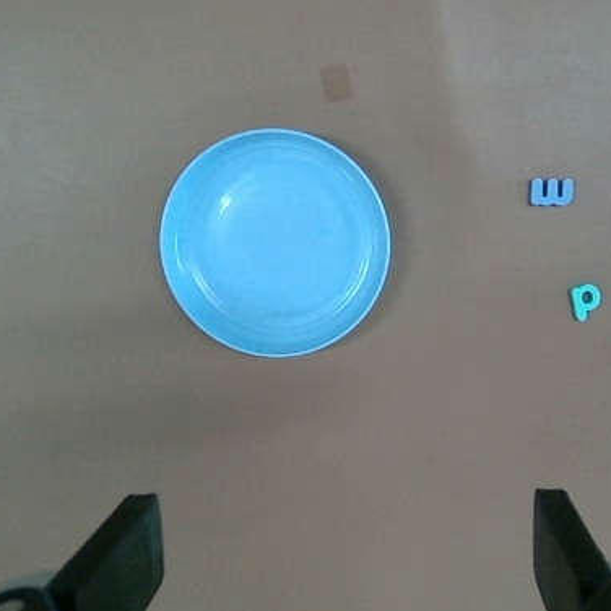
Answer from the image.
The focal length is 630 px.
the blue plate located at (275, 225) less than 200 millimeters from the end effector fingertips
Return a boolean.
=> false
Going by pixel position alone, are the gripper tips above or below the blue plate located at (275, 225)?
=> below
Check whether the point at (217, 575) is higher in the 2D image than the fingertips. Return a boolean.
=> false
